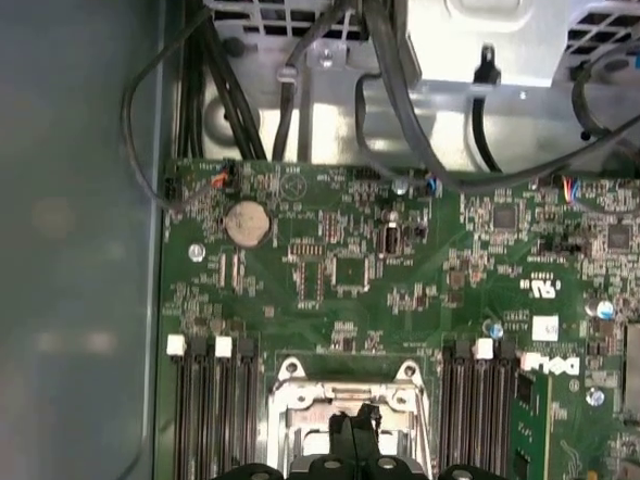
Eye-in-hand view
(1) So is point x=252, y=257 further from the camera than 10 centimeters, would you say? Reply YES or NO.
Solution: YES
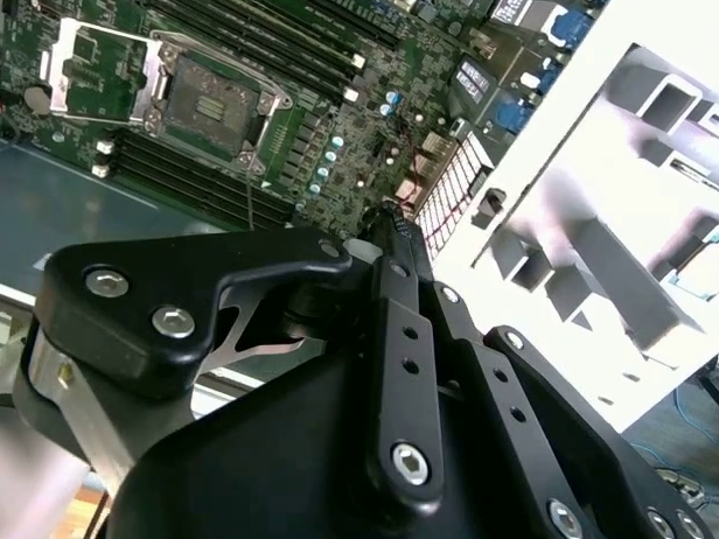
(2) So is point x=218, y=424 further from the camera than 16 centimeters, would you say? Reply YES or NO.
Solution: NO
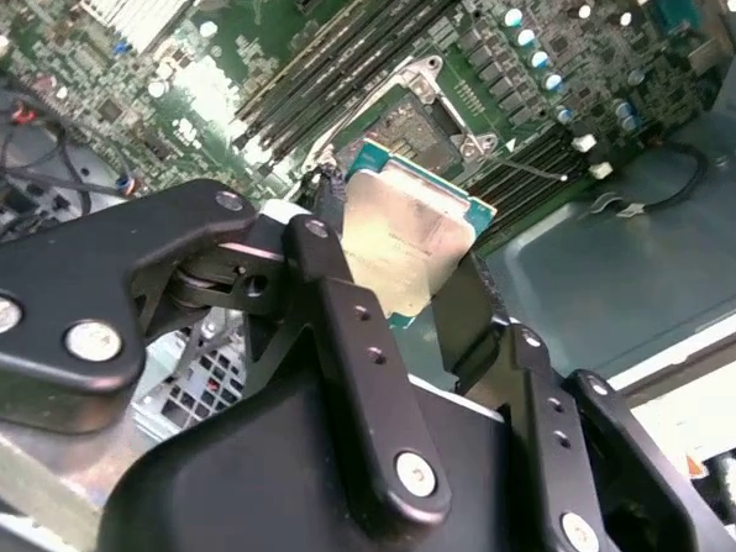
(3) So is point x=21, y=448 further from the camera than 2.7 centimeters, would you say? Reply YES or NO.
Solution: YES
